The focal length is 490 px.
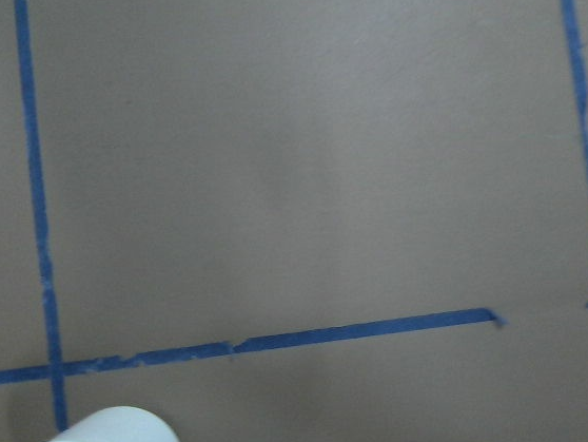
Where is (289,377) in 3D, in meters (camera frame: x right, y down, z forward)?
(-0.003, 0.104, 0.323)

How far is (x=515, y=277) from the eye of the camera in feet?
1.052

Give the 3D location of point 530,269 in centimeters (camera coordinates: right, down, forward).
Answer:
(15.7, 3.2, 32.0)

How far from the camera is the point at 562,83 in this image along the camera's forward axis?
32.9 centimetres

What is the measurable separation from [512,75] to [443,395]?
220 millimetres

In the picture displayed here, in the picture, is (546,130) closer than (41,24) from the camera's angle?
Yes

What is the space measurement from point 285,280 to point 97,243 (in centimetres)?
13.2

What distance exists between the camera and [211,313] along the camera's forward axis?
0.329m

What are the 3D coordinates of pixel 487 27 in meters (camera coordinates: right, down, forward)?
(0.132, -0.132, 0.334)

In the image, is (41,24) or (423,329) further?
(41,24)

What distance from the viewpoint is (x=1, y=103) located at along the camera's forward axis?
347 millimetres

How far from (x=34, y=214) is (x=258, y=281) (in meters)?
0.164

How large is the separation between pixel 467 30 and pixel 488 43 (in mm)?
17

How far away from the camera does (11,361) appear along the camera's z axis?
0.333m

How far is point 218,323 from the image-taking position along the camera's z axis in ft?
1.076

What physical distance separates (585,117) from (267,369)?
273 millimetres

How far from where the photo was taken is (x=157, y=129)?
1.116 feet

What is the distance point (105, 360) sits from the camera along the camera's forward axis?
33.0 centimetres

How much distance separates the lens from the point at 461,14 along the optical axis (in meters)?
0.335

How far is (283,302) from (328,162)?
99mm
